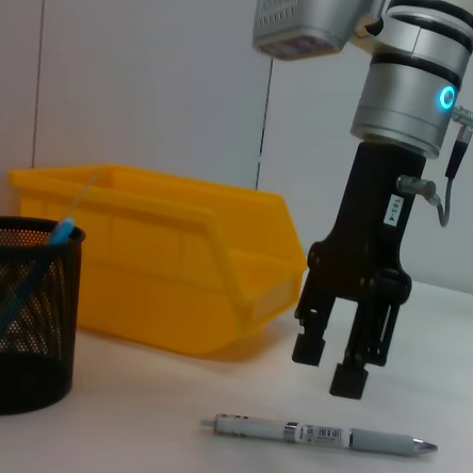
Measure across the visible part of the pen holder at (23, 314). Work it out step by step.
Real size ≈ 12.7 cm
Edges: (35, 218), (35, 409)
Size in pixels = 409 − 218 = 191 px
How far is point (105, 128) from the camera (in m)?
0.64
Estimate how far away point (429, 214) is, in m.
0.86
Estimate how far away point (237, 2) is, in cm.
80.9
